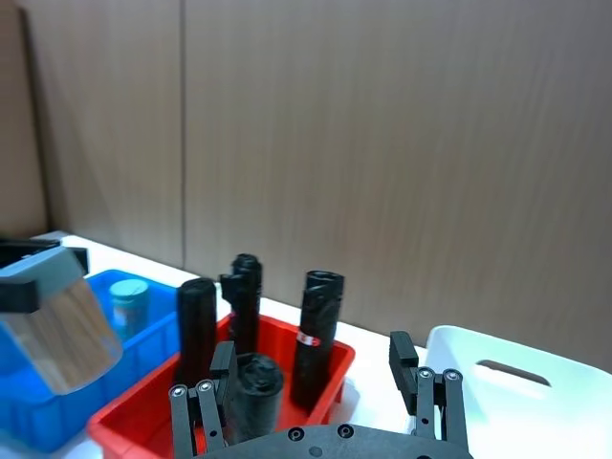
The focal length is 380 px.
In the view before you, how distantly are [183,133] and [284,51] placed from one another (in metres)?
0.241

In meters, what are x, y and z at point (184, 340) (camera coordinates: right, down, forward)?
(-0.121, 0.112, 0.379)

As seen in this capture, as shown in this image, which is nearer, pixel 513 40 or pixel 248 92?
pixel 513 40

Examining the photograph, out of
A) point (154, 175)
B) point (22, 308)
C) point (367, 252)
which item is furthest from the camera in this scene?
point (154, 175)

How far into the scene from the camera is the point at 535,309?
0.523 m

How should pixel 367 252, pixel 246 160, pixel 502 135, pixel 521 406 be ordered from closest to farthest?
pixel 521 406 < pixel 502 135 < pixel 367 252 < pixel 246 160

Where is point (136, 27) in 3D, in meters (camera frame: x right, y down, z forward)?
(-0.297, -0.359, 0.660)

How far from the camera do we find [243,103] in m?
0.622

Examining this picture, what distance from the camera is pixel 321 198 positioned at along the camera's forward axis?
0.610m

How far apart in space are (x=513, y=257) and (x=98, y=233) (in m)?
0.822

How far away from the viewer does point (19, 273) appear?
204 mm

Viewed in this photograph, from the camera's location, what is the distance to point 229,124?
2.109 feet

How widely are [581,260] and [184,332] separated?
19.56 inches

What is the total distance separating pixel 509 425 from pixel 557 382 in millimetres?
79

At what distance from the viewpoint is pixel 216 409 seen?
5.07 inches

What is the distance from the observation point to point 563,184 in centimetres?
47.1

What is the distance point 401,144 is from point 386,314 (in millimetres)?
272

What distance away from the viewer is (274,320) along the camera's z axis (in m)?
0.507

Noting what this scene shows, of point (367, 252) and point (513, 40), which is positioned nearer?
point (513, 40)

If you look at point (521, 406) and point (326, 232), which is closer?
point (521, 406)

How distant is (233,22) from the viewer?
59.2cm

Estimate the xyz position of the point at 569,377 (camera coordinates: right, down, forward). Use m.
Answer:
(0.290, 0.161, 0.407)

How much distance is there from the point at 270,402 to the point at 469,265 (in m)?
0.394
